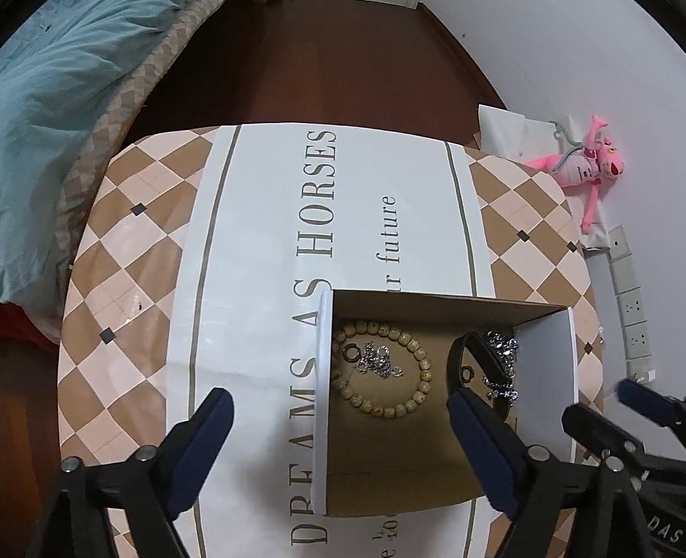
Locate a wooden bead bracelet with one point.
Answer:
(418, 353)

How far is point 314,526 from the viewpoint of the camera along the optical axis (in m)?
0.166

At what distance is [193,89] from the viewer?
2.973 feet

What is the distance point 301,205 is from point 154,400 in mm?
199

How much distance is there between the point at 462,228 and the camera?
267 millimetres

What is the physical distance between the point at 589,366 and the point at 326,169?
0.348 m

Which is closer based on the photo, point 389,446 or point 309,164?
point 389,446

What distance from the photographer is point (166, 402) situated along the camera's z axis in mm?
183

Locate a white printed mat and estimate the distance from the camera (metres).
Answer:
(337, 194), 0.260 metres

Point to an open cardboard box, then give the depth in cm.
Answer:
(325, 405), 13.5 cm

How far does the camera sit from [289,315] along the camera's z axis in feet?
0.720

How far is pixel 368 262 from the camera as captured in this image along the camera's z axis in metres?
0.242

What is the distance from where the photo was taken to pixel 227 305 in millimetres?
215

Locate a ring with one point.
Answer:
(349,351)

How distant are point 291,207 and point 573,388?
263 millimetres

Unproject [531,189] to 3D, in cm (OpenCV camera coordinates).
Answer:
(23.0, -11.5, 30.6)

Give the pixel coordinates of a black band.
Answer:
(455, 360)

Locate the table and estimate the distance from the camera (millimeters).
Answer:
(141, 248), 220 millimeters

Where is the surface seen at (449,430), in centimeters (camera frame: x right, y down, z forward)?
(8.4, 11.6, 20.3)

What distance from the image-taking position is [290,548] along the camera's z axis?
15.6cm

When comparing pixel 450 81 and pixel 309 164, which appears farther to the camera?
pixel 450 81

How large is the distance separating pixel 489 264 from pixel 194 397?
10.84 inches

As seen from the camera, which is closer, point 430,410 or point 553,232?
point 430,410
